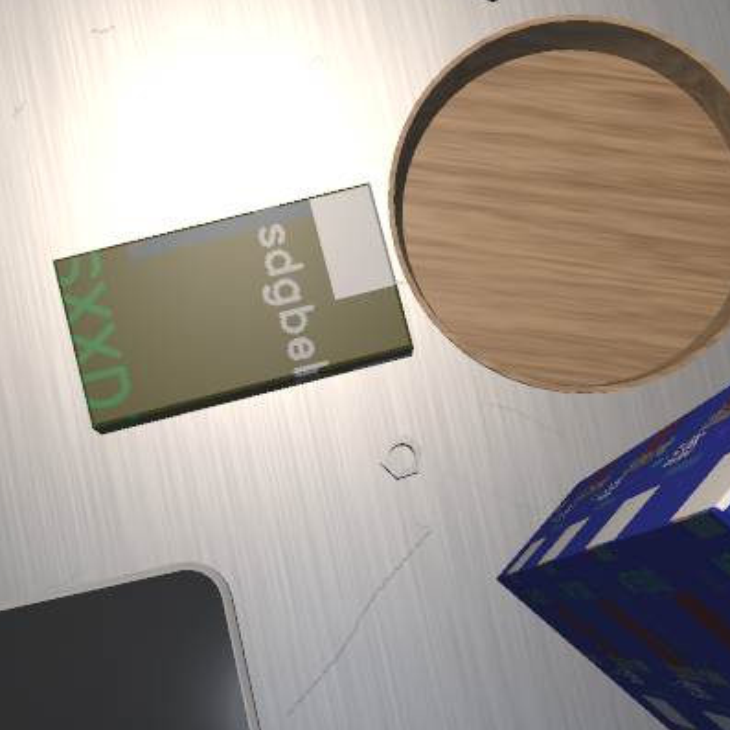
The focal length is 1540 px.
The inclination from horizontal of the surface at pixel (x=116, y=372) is 0°.
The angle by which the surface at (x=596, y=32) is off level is 81°.
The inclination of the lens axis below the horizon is 81°.
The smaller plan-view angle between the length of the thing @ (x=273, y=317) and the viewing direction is 75°.
